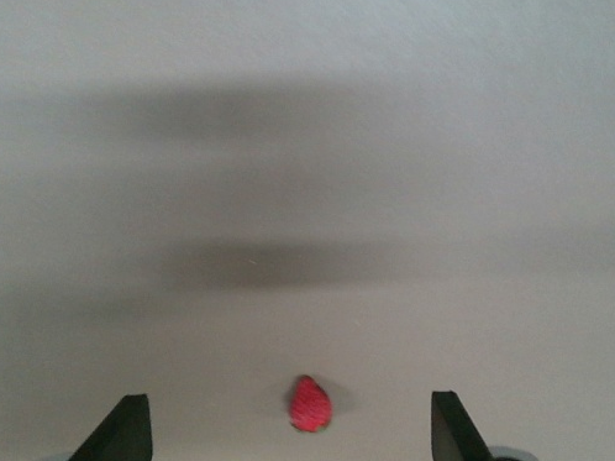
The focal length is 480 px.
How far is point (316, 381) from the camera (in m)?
0.348
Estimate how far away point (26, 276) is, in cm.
31.5
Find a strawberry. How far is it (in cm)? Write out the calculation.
Location: (308, 404)
Edge pixels: (309, 376), (309, 433)
Span in the image = 433 - 376 = 57 px
Real span ≈ 3.8 cm
Distance = focal length × real span / span in the image = 480 × 3.8 / 57 = 32.0 cm
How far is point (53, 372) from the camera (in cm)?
34.3
